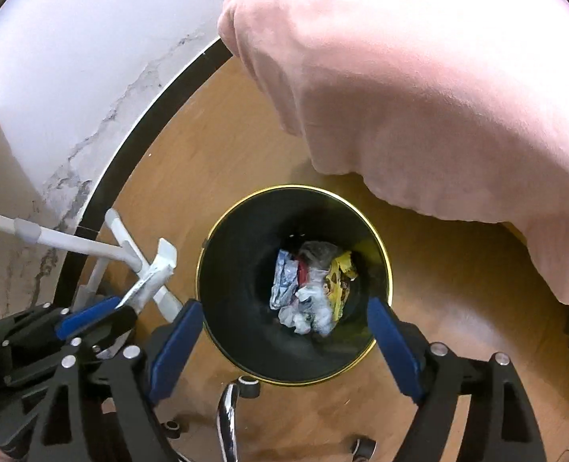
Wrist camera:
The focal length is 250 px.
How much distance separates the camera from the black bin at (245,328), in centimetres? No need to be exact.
36 cm from the camera.

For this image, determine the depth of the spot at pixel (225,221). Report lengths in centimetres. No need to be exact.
I'd estimate 30 cm.

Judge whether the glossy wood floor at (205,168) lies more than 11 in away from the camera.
Yes.

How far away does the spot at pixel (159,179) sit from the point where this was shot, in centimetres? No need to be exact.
Maybe 68 cm.

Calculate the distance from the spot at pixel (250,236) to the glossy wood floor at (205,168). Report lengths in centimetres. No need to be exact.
Around 35 cm.

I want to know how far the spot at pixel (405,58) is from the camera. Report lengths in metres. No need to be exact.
It's roughly 0.12 m from the lens.

